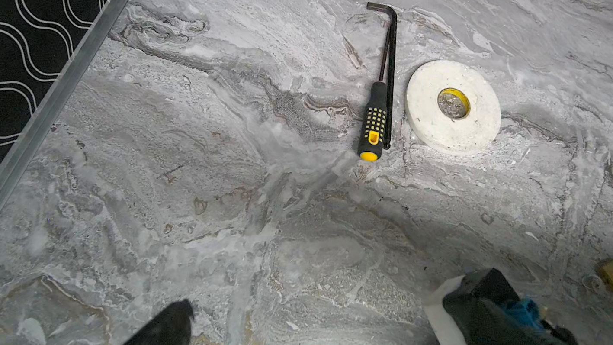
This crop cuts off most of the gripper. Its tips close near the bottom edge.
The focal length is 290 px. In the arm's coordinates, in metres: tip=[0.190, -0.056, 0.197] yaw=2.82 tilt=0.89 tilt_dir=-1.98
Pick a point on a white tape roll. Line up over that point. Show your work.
White tape roll: at (461, 136)
Where the gripper would land: (306, 307)
Error right in the picture ≈ 0.174 m
Error up in the picture ≈ 0.165 m
Picture right, in the arm's axes = (cos(yaw), sin(yaw)) = (cos(2.82), sin(2.82)) = (-0.949, 0.316)
Picture up, in the arm's axes = (-sin(yaw), cos(yaw)) = (-0.316, -0.949)
Move = error right × picture right + error up × picture up = 0.174 × (-0.949, 0.316) + 0.165 × (-0.316, -0.949) = (-0.217, -0.102) m
Goal = tip + move = (0.190, -0.056) + (-0.217, -0.102) = (-0.027, -0.158) m
Length of the move = √((-0.217)² + (-0.102)²) = 0.240 m
Lined up before the move (within 0.02 m)? 0.240 ≥ 0.02, so no
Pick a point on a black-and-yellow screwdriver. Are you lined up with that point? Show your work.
Black-and-yellow screwdriver: at (374, 139)
Where the gripper would land: (306, 307)
Error right in the picture ≈ 0.066 m
Error up in the picture ≈ 0.147 m
Picture right, in the arm's axes = (cos(yaw), sin(yaw)) = (cos(2.82), sin(2.82)) = (-0.949, 0.316)
Picture up, in the arm's axes = (-sin(yaw), cos(yaw)) = (-0.316, -0.949)
Move = error right × picture right + error up × picture up = 0.066 × (-0.949, 0.316) + 0.147 × (-0.316, -0.949) = (-0.109, -0.119) m
Goal = tip + move = (0.190, -0.056) + (-0.109, -0.119) = (0.081, -0.175) m
Length of the move = √((-0.109)² + (-0.119)²) = 0.161 m
Lined up (within 0.02 m)? 0.161 ≥ 0.02, so no
